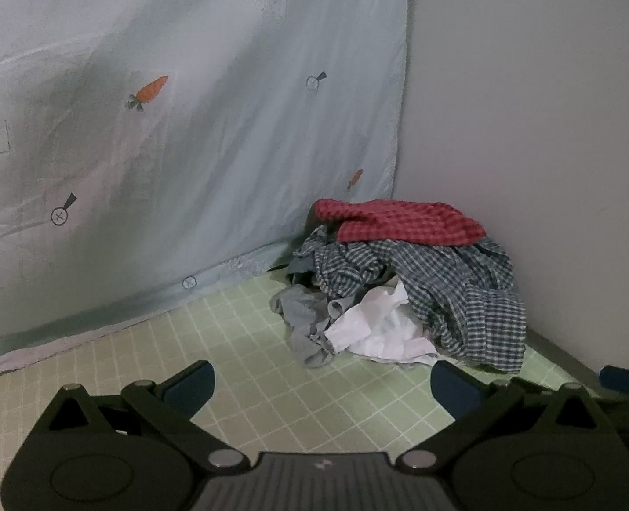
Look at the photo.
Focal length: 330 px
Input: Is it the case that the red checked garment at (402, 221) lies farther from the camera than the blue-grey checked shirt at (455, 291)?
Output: Yes
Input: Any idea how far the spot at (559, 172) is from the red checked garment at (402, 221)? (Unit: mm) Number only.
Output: 321
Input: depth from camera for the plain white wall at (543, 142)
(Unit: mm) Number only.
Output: 474
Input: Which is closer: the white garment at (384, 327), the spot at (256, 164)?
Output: white garment at (384, 327)
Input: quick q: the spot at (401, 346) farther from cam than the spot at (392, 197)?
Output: No
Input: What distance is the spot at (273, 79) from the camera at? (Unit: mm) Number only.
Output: 476
